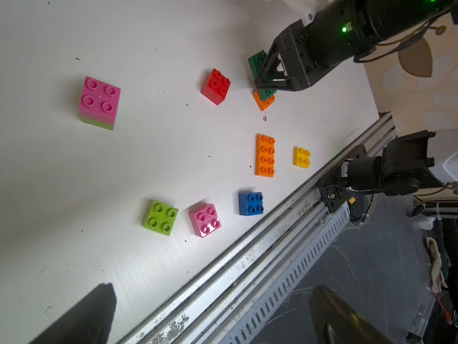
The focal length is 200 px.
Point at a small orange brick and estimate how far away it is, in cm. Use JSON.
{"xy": [264, 142], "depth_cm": 33.0}
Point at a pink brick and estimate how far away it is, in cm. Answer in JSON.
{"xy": [100, 94], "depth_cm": 19.5}
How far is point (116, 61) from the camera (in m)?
0.24
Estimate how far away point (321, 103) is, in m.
0.42
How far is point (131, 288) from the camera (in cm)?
23.1
